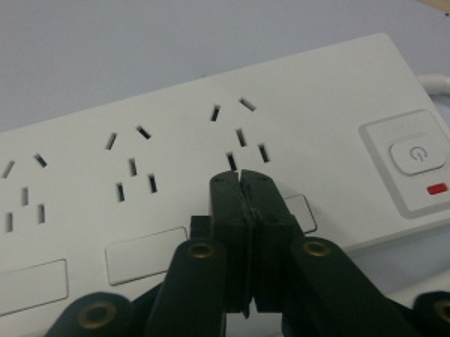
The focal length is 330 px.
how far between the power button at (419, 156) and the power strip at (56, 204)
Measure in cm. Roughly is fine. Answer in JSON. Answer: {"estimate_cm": 14}
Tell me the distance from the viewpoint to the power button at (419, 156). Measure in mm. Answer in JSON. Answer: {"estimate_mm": 116}
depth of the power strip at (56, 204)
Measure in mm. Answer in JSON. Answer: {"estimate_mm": 125}
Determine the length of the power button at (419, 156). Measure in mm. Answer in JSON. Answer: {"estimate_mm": 18}
